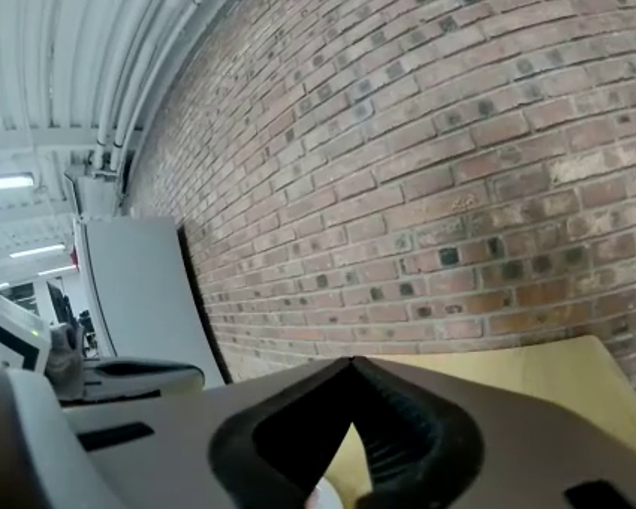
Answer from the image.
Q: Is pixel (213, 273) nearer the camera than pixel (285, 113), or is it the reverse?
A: pixel (285, 113)
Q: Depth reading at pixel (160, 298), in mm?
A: 1121 millimetres
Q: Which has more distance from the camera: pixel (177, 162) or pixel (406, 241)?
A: pixel (177, 162)
